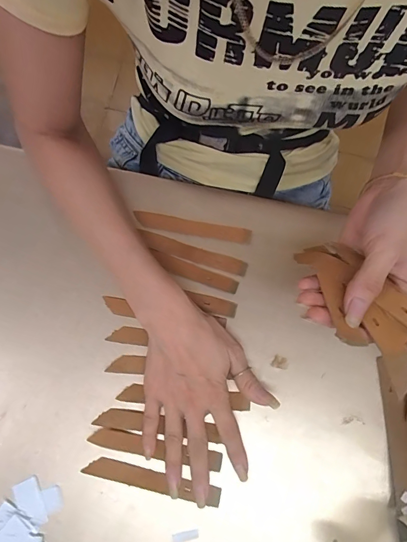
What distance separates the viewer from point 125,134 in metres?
0.486

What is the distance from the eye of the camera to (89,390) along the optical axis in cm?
34.7

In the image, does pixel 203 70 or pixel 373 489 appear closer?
pixel 203 70

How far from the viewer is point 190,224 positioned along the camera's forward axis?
393 millimetres

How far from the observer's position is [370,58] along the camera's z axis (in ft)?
0.790

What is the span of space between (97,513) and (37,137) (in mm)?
345

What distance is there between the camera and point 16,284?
0.370 metres

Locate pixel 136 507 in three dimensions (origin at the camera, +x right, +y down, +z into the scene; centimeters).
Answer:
(-6.1, 21.4, 32.4)

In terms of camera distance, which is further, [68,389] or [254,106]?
[68,389]

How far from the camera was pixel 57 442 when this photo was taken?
13.23 inches

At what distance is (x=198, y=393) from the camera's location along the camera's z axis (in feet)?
1.057

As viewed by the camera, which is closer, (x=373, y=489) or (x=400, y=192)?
(x=400, y=192)

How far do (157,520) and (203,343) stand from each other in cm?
16.4

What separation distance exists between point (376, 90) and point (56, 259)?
1.061ft

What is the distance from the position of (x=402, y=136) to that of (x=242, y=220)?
0.544 feet

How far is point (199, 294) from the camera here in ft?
1.198

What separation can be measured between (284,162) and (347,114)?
14.4cm

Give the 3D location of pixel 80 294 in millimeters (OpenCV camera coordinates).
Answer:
(-126, 24, 366)

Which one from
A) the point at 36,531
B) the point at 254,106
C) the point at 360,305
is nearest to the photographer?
the point at 360,305

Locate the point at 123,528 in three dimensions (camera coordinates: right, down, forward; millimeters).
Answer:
(-72, 231, 321)

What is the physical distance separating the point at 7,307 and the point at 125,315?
12.2cm

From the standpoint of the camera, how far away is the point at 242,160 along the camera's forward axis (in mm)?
427

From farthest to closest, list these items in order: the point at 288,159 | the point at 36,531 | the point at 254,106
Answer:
the point at 288,159 > the point at 36,531 > the point at 254,106
